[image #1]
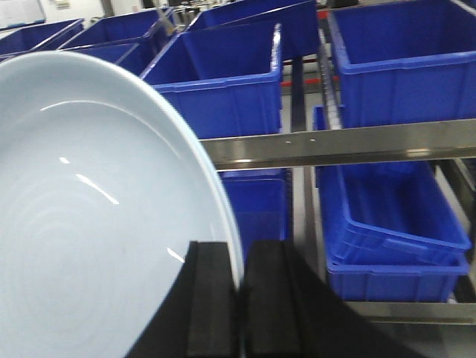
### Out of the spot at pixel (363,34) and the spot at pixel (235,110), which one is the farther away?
The spot at pixel (363,34).

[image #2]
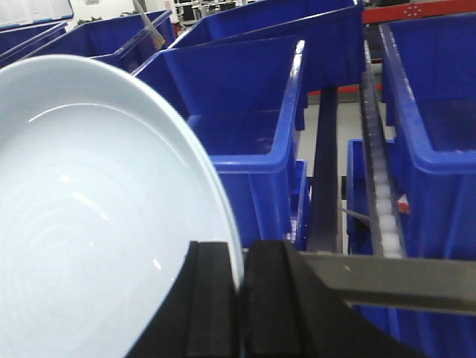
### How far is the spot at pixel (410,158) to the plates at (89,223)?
~0.368 metres.

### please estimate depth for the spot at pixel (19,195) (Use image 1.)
~0.174 metres.

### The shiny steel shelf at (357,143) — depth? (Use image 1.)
~0.848 metres.

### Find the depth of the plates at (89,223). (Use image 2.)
~0.172 metres.

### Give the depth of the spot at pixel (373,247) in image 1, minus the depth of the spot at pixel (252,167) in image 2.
0.529 metres.

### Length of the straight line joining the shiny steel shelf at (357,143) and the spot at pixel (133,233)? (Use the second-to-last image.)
~0.763 metres.

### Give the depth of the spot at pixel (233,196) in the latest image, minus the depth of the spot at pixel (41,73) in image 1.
0.326 metres.

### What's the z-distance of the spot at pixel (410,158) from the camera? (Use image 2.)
~0.424 metres.

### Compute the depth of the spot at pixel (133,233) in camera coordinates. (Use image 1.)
~0.160 metres.

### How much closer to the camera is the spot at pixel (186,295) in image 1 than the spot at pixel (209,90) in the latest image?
0.815 metres.

